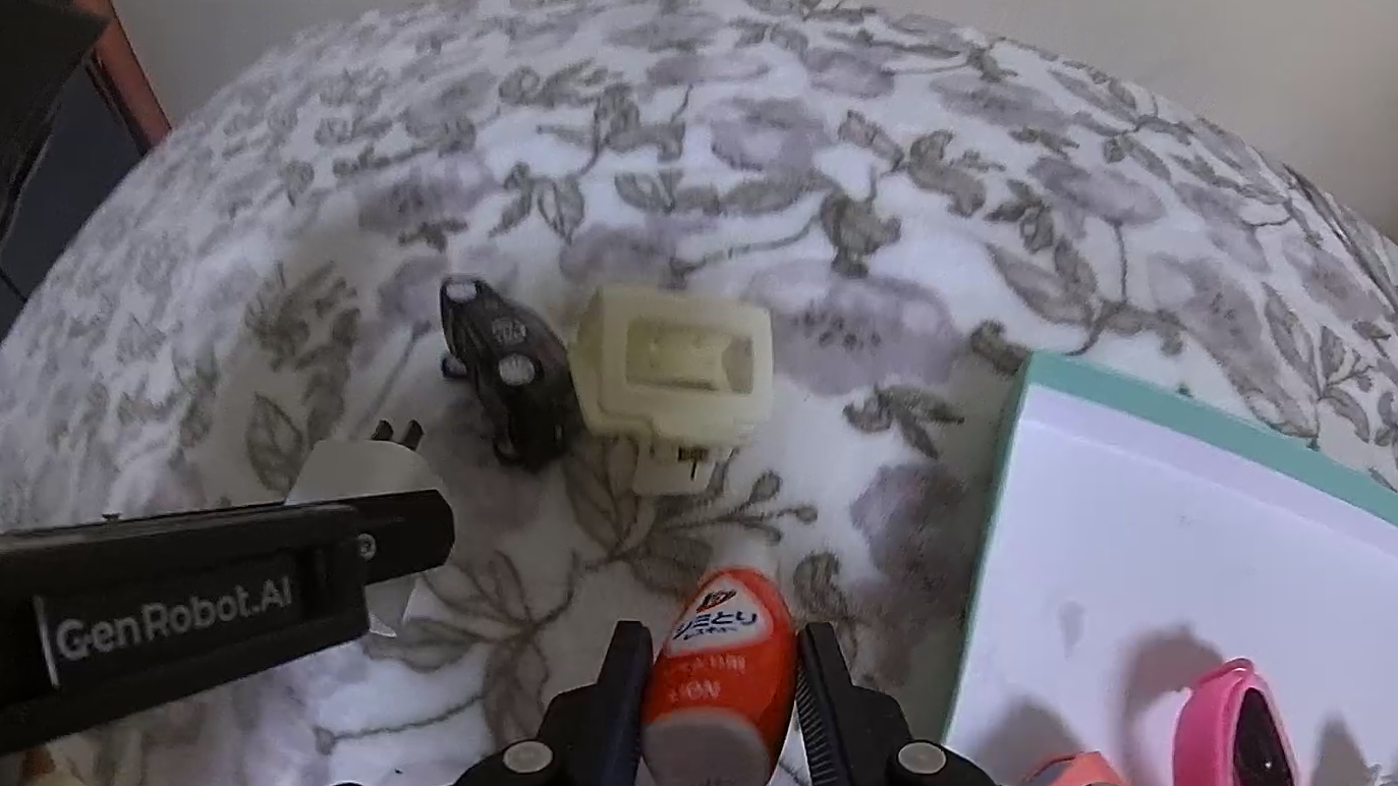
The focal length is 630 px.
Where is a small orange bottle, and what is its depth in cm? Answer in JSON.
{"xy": [721, 675], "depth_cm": 9.7}
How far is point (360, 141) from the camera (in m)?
0.299
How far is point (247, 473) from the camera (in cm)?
19.2
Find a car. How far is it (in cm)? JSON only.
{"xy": [502, 370], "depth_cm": 16.0}
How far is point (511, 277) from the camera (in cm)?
22.1
